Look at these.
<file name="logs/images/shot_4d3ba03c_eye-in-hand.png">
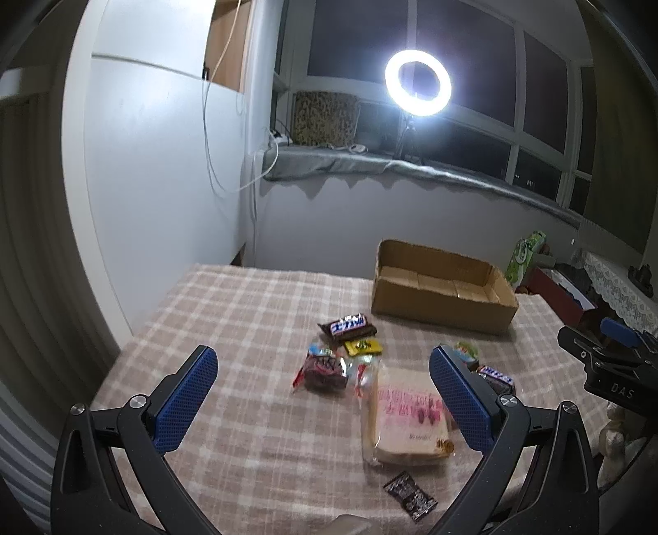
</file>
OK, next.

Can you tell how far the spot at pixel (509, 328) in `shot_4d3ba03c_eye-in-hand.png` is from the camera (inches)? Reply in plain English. Approximately 14.6 inches.
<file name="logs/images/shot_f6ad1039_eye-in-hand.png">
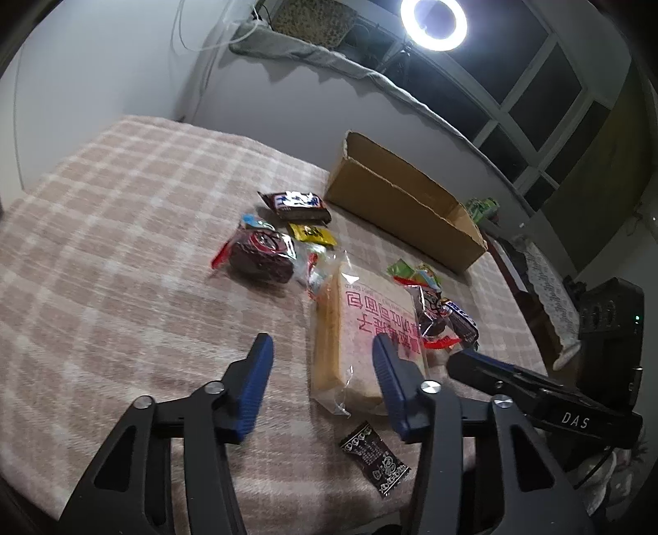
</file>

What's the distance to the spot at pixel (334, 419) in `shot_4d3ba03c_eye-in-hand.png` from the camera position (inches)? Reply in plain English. About 9.1 inches from the camera.
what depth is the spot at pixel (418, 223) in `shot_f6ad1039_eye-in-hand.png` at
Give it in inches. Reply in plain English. Somewhere near 12.1 inches.
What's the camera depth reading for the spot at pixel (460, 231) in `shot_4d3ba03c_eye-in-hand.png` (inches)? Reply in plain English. 33.2 inches, roughly.
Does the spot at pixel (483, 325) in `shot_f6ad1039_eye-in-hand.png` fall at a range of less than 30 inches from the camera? yes
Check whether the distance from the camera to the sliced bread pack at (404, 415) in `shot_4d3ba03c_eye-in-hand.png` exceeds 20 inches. no
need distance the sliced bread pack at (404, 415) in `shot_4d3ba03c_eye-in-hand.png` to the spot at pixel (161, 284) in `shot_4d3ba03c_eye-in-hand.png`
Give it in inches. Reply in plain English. Roughly 16.5 inches in a straight line.
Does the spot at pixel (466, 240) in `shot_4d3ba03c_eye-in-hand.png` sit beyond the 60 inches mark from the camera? no
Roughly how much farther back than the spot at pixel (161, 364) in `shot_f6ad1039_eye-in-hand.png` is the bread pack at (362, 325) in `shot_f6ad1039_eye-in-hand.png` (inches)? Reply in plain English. About 1.5 inches.
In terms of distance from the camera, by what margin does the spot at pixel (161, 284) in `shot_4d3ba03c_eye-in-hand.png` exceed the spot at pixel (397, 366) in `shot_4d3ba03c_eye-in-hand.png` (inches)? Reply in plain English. About 2.9 inches.
